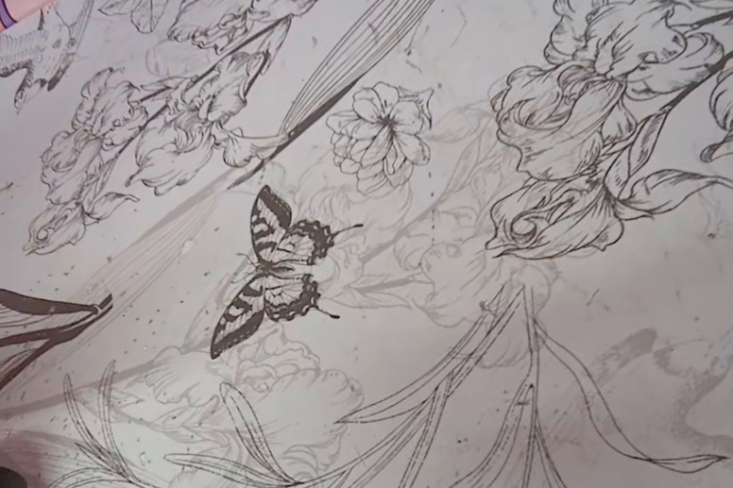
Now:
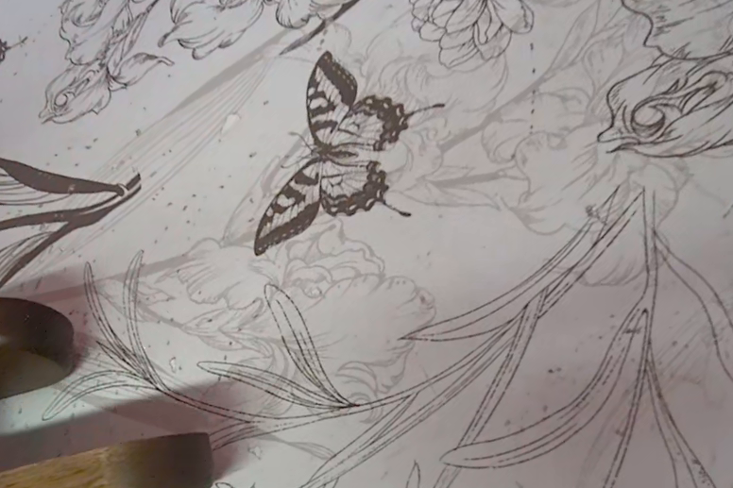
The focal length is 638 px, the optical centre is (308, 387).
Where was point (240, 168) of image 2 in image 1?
[197, 285]
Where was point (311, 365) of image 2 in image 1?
[261, 451]
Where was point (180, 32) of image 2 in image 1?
[144, 174]
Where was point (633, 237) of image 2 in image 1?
[518, 325]
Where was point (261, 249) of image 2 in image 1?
[216, 353]
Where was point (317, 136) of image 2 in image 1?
[260, 255]
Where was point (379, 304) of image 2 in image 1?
[316, 394]
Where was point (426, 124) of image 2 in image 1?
[349, 241]
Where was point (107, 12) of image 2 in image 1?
[81, 159]
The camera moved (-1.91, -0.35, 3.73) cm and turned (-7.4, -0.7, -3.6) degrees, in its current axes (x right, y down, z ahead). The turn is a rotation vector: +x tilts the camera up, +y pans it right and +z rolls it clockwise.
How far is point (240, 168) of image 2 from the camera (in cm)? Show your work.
Match in image 1: (197, 285)
Lens distortion: small, but non-square pixels can throw off triangulation
Estimated depth ~ 28.6 cm
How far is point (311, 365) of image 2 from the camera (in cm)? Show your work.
Match in image 1: (261, 451)
Lens distortion: small
With the camera's turn undone = (261, 451) rotated by (7.4, 0.7, 3.6) degrees = (268, 366)
Parallax in x = 268 - 311 = -43 px
Pixels from centre = 268 - 308 = -40 px
Depth = (focal length * move right - pixels from centre * move ahead) / parallax = (638 * (-1.91) - (-40) * 3.73) / (-43) = (-1218.58 - (-149.2)) / (-43) = -1069.38 / (-43) = 24.9 cm
